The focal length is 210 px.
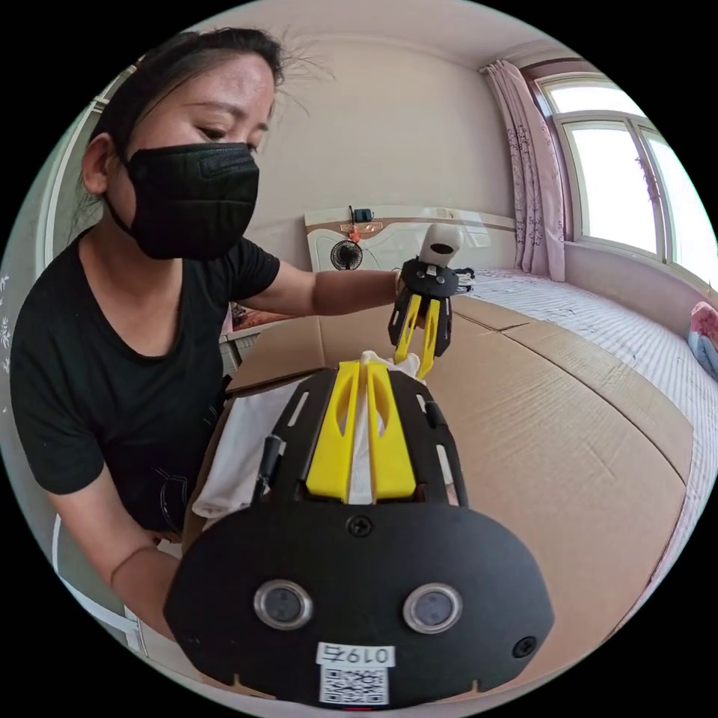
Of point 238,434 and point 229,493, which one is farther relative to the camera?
point 238,434

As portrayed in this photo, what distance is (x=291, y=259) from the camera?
5.750ft

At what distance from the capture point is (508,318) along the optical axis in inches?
30.28

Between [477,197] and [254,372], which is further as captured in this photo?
[477,197]

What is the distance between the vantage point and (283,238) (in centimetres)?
167.2

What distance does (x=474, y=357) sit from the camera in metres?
0.54

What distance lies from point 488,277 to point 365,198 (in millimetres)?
1375

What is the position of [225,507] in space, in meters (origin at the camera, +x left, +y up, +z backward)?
(0.192, -0.196, -0.221)

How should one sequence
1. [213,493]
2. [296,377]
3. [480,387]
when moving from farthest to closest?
[296,377] → [480,387] → [213,493]

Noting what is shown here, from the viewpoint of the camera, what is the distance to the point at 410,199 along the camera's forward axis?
5.503 feet

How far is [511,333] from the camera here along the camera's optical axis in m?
0.64

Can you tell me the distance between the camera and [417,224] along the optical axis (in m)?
1.71

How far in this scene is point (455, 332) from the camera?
0.71 m

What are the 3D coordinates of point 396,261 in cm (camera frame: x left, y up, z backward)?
(-31.0, 96.4, -177.9)

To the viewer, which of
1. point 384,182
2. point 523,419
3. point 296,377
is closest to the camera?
point 523,419

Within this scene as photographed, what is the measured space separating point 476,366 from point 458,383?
9.8 cm

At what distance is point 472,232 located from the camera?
1.84m

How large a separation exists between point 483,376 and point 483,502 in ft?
1.04

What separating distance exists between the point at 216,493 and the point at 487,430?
46.4cm

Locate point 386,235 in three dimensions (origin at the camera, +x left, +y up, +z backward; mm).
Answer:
(-219, 1182, -1692)

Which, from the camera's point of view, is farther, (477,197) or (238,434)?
(477,197)

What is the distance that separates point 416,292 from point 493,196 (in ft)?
9.29

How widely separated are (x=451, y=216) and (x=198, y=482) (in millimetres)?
2597
